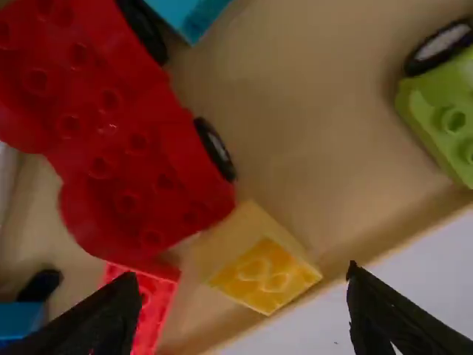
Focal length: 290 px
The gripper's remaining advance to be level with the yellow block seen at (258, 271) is 16 millimeters.
